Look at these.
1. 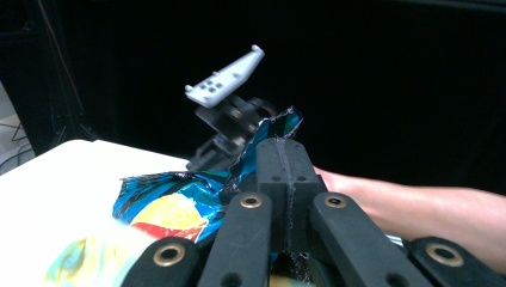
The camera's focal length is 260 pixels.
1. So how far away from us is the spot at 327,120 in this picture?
1.205m
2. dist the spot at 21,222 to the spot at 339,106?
1.108m
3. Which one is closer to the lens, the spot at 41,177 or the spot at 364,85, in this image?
the spot at 41,177
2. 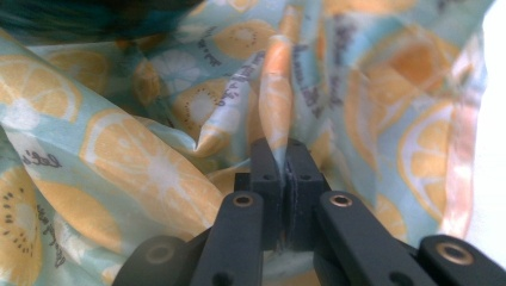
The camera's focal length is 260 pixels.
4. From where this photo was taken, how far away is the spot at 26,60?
0.092m
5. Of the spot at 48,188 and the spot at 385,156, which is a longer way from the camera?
the spot at 385,156
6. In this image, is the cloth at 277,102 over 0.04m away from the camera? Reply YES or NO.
YES
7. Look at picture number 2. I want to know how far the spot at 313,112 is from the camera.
0.125m
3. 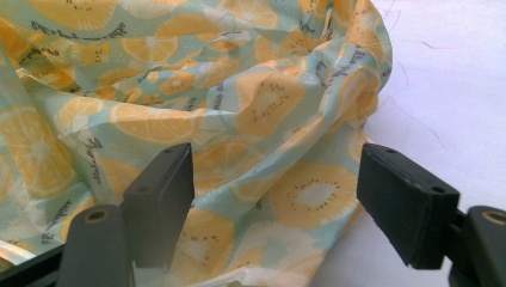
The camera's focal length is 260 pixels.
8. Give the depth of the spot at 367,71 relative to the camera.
0.155m
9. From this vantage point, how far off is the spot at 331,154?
0.174m
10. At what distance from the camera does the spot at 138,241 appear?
0.069m
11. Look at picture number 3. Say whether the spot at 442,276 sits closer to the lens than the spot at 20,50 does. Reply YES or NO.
YES
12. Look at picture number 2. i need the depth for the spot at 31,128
0.083m
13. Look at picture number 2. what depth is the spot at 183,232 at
0.085m
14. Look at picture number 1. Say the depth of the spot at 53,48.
1.105m
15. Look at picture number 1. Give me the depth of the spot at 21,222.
0.338m
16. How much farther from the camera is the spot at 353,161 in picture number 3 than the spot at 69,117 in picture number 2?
0.083m
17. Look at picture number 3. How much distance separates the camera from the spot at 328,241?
0.142m
